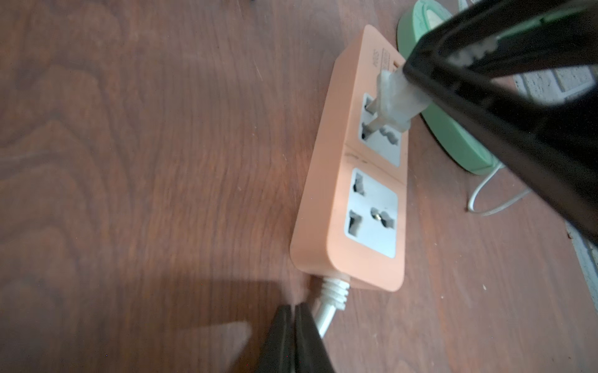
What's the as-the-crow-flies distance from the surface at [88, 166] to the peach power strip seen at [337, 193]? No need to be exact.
0.09 m.
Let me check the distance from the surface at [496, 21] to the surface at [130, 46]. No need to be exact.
0.14 m.
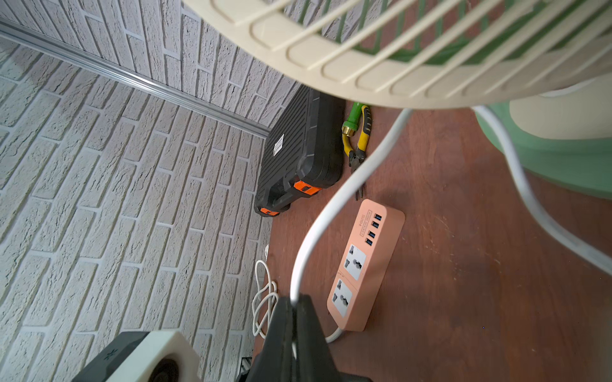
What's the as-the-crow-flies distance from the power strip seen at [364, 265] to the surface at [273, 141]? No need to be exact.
0.49 m.
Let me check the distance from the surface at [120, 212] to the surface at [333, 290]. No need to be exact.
0.60 m.
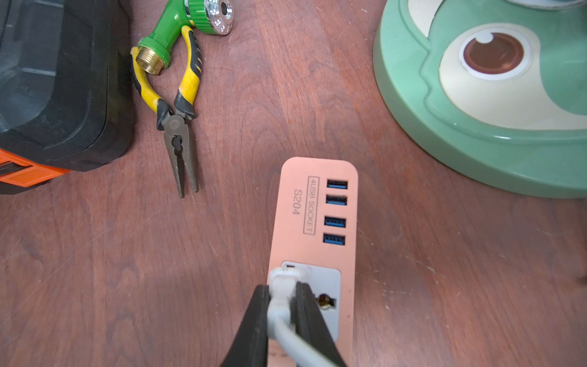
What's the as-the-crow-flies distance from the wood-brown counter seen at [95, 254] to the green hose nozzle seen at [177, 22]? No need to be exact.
0.22 m.
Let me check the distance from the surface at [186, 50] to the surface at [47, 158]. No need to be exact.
0.16 m.
